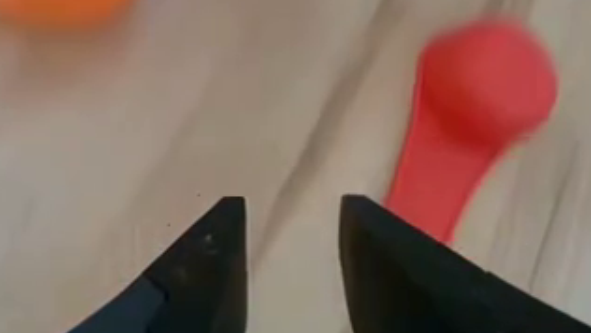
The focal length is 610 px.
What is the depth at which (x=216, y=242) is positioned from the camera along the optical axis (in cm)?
8.2

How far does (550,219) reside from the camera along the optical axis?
0.292 m

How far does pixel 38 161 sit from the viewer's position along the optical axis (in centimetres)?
20.5

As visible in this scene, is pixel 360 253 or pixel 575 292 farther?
pixel 575 292

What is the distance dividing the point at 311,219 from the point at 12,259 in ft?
0.365

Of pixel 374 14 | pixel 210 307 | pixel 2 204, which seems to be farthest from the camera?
pixel 374 14

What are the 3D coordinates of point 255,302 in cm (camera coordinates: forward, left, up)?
(22.8, 1.5, -5.0)

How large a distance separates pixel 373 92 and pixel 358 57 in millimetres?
17

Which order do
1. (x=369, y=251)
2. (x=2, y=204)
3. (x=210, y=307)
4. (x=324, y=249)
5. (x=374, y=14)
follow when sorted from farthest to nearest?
(x=374, y=14)
(x=324, y=249)
(x=2, y=204)
(x=369, y=251)
(x=210, y=307)

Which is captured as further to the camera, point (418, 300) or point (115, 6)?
point (115, 6)

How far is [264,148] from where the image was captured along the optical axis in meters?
0.240

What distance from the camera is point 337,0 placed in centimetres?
26.8

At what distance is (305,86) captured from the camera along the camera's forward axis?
0.253 m

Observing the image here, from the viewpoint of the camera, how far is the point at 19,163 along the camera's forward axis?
7.94 inches

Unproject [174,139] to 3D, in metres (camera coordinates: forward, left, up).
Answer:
(0.226, 0.046, 0.010)

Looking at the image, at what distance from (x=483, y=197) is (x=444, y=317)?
0.223 metres

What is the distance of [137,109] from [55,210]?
47 mm

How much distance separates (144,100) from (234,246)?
0.501ft

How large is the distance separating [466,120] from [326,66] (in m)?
0.064

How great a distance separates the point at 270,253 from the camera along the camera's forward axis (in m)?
0.233

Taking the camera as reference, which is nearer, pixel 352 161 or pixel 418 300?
pixel 418 300

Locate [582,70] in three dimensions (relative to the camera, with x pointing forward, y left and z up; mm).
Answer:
(320, -145, 50)

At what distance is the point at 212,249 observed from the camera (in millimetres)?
80
